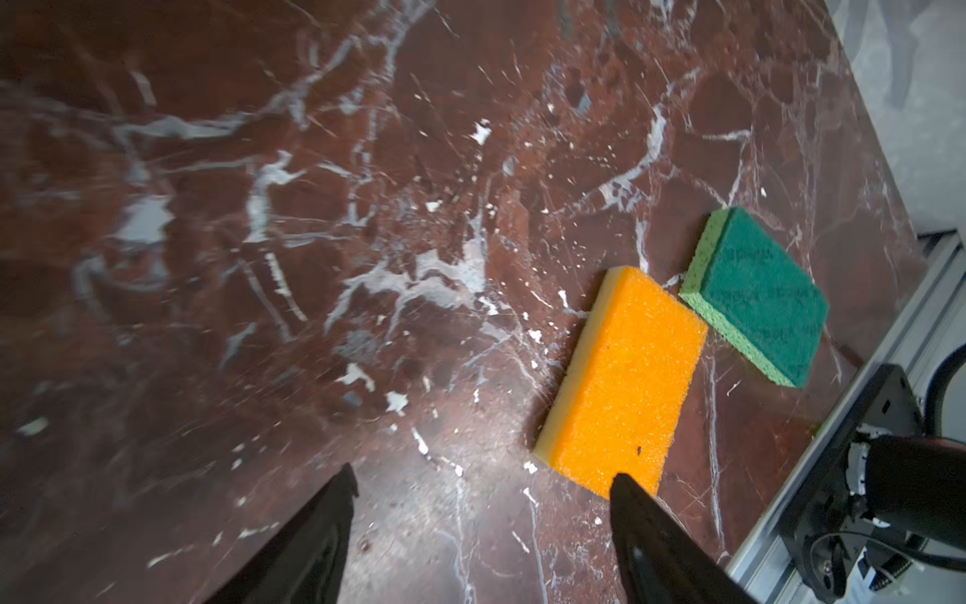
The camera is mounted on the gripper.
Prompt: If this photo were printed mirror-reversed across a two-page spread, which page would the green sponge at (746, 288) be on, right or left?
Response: left

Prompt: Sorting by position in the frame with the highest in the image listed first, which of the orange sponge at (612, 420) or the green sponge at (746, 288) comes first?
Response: the green sponge

